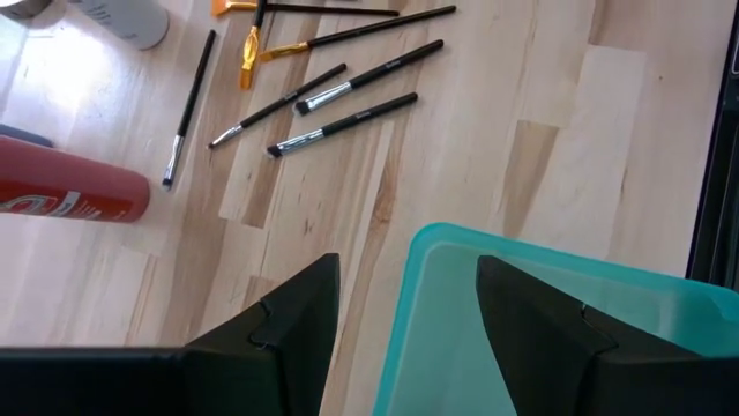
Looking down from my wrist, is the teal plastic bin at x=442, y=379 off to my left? No
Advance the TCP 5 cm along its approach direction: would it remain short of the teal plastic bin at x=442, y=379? Yes
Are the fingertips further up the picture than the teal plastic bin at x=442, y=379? Yes
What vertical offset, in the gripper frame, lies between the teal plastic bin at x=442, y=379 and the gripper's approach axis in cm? 15.8 cm down
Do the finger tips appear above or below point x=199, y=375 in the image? Above
